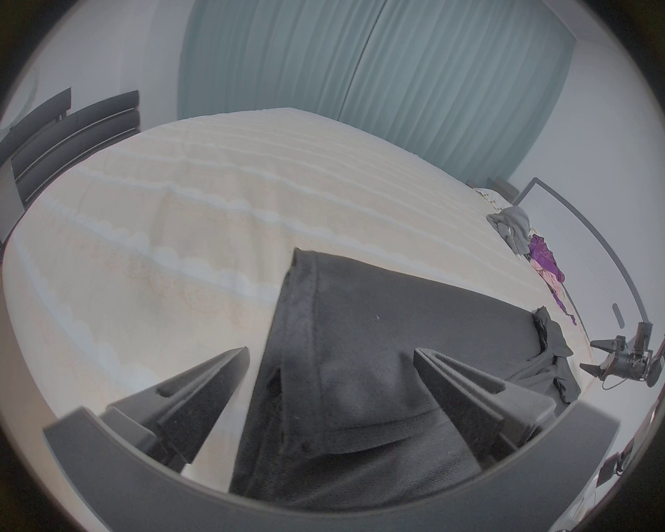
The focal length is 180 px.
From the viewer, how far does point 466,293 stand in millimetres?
168

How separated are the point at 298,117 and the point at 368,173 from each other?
0.622m

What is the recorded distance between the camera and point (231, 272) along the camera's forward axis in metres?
0.113

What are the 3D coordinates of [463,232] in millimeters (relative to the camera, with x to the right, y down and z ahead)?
(275, -71, 321)

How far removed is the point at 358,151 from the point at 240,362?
53.7 centimetres

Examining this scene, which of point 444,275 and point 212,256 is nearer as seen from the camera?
point 212,256

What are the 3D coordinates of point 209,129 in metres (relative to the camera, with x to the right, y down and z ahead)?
(-0.273, -0.307, 0.291)

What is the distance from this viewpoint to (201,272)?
10.5 cm

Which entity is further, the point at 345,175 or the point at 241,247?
the point at 345,175

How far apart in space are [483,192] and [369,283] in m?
1.612

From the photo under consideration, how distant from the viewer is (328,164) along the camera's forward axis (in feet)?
0.964

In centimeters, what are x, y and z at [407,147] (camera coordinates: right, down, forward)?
(63.1, -99.2, 126.5)

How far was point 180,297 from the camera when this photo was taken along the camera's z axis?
0.090m

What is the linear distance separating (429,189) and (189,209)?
0.531m

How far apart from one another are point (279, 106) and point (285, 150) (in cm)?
140.5

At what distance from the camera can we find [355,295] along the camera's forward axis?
0.385ft

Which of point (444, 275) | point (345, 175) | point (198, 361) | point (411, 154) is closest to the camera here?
point (198, 361)

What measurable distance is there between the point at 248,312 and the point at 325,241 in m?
0.091

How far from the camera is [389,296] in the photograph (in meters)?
0.127

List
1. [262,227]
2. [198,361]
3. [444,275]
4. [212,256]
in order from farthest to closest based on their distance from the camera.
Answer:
1. [444,275]
2. [262,227]
3. [212,256]
4. [198,361]

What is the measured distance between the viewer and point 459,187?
0.800 metres

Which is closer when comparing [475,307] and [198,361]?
[198,361]

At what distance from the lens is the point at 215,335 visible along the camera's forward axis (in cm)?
8.6
